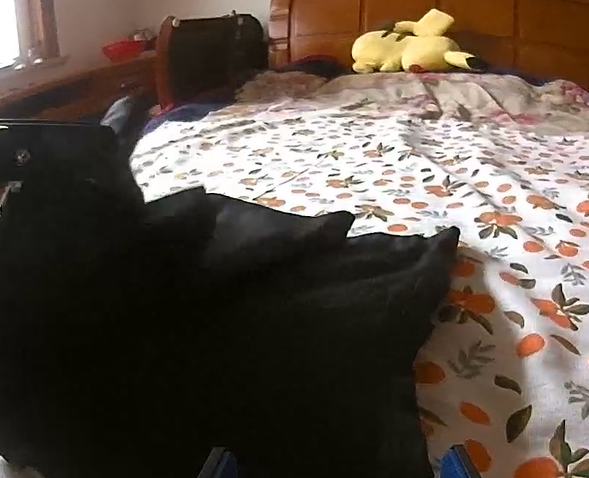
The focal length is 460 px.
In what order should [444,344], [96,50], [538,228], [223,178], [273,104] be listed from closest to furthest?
[444,344]
[538,228]
[223,178]
[273,104]
[96,50]

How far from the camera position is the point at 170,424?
6.69 inches

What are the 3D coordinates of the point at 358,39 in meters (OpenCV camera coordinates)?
(0.231, -0.816, 1.710)

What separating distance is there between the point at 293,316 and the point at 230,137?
0.806 meters

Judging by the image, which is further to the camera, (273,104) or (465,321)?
(273,104)

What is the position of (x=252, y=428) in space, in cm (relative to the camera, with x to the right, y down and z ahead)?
(-1.7, 7.2, 16.4)

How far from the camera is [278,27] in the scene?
1976 millimetres

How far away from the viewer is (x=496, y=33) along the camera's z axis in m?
1.595

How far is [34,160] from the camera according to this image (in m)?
0.129

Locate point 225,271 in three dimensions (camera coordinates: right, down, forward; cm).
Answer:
(-4.0, 1.8, 26.3)

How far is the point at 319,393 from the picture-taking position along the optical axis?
0.177 metres

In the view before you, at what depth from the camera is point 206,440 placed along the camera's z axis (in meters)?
0.162

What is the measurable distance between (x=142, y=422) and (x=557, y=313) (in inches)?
11.71

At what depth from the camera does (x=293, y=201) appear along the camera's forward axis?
0.581m

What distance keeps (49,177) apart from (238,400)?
0.374 feet

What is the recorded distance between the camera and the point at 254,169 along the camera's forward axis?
0.748m

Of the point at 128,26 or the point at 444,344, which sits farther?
the point at 128,26

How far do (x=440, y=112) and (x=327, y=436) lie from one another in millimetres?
1179

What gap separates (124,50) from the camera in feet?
6.859

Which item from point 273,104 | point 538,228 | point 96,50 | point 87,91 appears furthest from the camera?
point 96,50

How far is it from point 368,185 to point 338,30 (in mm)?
1513

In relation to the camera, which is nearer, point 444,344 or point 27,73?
point 444,344

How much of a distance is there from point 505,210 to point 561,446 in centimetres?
36.6
